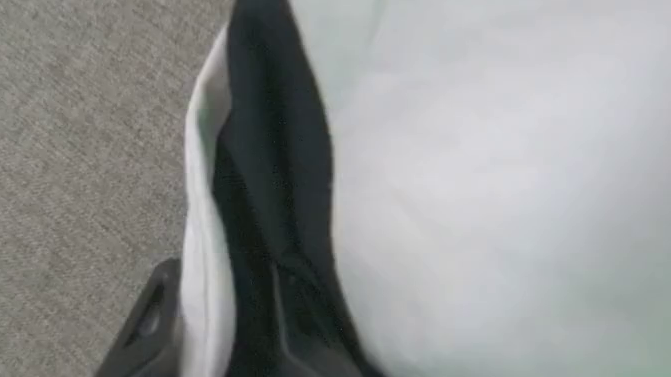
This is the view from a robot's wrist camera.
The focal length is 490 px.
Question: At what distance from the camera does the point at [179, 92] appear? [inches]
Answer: It's 4.3 inches away.

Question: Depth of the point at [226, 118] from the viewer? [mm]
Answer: I'd estimate 106 millimetres.

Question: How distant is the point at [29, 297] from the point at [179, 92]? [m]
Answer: The distance is about 0.065 metres.

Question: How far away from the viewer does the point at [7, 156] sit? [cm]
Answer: Maybe 11.2 centimetres.

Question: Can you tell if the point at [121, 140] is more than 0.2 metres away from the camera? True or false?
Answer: False

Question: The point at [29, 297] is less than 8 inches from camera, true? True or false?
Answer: True

